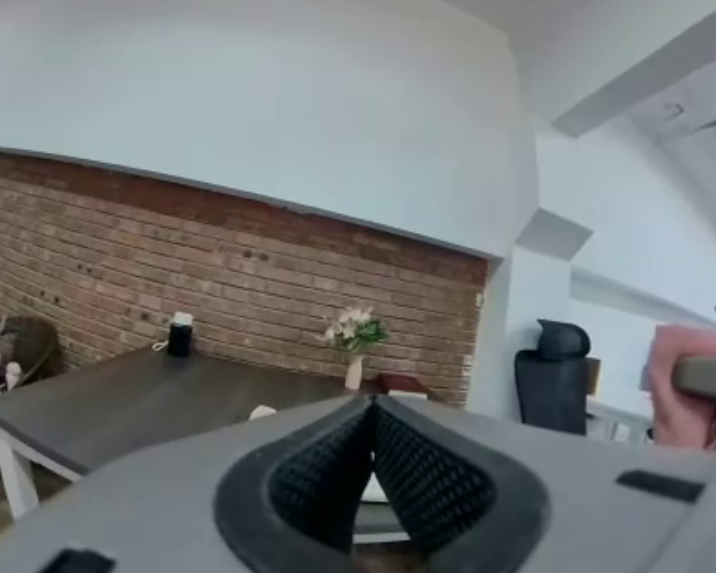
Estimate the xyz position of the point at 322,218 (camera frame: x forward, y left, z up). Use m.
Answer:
(1.182, 0.159, 0.302)

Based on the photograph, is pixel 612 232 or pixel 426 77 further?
pixel 612 232

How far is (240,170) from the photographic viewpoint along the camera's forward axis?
97.9 cm

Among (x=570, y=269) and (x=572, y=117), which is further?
(x=570, y=269)

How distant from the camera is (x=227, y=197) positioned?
1.100m

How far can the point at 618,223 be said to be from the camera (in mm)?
1389

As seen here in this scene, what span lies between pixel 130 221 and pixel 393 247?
1.209m

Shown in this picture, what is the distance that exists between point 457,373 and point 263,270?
1.027 meters

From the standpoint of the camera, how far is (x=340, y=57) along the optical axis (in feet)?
3.500

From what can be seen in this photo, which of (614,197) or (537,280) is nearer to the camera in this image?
(537,280)

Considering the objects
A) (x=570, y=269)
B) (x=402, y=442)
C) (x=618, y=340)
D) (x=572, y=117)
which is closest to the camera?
(x=402, y=442)

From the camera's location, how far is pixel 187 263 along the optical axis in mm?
1063

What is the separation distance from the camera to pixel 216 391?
745 mm

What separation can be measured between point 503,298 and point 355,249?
2.378 feet

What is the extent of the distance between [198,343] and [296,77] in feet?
4.100

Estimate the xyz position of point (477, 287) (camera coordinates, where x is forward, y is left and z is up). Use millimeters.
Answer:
(1331, -609, -12)

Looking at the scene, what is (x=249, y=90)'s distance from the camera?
981 millimetres

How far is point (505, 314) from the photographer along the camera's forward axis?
1.154 meters

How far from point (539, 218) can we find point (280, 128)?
1.188m

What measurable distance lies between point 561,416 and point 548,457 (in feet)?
4.418

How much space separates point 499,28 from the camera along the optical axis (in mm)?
1296

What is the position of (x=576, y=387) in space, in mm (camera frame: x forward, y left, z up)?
(1032, -990, -490)

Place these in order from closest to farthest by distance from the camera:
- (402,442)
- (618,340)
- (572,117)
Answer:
(402,442) < (572,117) < (618,340)
